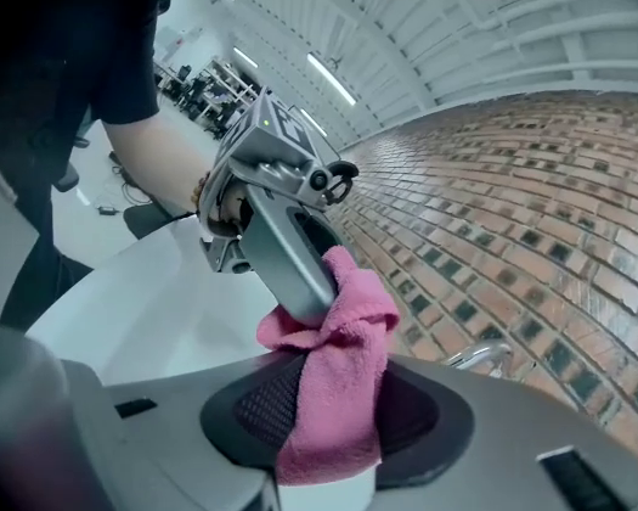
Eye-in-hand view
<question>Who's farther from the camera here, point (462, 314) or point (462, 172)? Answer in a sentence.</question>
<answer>That's point (462, 172).</answer>
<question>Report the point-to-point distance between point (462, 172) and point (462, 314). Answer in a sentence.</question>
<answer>My estimate is 61.0cm.</answer>
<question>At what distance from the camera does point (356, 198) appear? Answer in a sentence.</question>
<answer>The depth is 123.7cm.</answer>
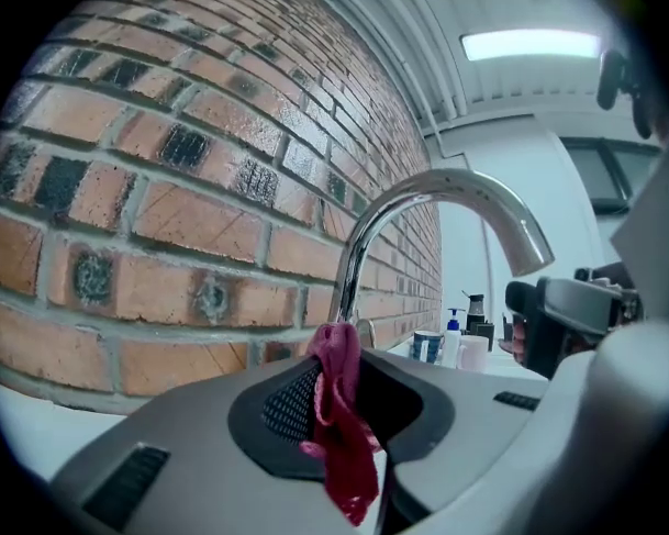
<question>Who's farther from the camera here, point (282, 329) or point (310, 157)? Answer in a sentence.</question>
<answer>That's point (310, 157).</answer>
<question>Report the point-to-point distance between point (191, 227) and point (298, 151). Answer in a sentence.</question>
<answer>My estimate is 16.6cm.</answer>
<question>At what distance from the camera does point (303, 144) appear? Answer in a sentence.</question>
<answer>The depth is 20.3cm.</answer>
